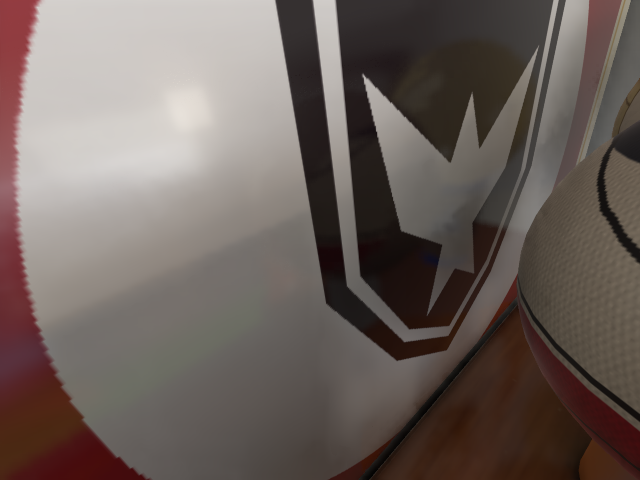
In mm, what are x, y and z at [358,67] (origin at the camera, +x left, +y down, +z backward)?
(-18, -81, -138)

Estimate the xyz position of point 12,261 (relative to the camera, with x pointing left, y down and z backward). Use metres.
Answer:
(0.086, 0.006, -0.083)

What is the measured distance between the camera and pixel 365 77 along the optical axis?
0.14 meters

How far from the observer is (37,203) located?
82 millimetres

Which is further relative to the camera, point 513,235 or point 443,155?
point 513,235

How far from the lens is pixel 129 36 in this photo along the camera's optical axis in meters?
0.08

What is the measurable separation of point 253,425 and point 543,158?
40.1cm

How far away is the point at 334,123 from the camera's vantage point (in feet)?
0.46

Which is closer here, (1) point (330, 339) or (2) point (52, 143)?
(2) point (52, 143)

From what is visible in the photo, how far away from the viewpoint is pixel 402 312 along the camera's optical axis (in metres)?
0.24

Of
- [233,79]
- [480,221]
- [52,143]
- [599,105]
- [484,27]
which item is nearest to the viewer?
[52,143]

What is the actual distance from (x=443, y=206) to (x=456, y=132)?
5.4 centimetres

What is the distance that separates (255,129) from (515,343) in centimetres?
44.0

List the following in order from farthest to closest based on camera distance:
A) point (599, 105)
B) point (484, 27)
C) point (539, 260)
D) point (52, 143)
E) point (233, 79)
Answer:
point (599, 105)
point (484, 27)
point (539, 260)
point (233, 79)
point (52, 143)

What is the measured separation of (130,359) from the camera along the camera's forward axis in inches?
4.39

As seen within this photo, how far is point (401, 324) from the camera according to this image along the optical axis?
0.24 meters

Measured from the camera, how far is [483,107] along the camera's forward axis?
0.727 feet

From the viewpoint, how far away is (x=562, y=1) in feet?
0.83

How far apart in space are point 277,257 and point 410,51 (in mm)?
129

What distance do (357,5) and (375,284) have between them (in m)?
0.15

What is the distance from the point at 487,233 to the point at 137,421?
318mm

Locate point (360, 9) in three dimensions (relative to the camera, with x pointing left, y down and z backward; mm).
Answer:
(-18, -101, -129)

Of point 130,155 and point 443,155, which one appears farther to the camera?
point 443,155
